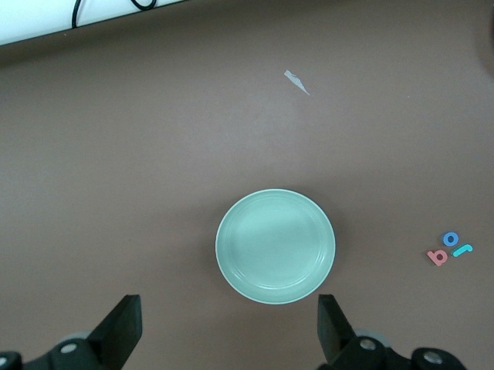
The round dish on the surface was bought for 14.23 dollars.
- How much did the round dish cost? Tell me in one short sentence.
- The round dish cost 14.23 dollars.
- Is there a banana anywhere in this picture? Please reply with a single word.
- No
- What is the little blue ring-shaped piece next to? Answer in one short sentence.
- It is next to a pink piece and a teal piece.
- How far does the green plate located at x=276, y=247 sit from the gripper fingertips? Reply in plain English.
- Measured at the fingertips, my distance to the green plate located at x=276, y=247 is 35.9 centimeters.
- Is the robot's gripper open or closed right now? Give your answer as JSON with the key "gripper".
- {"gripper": "open"}
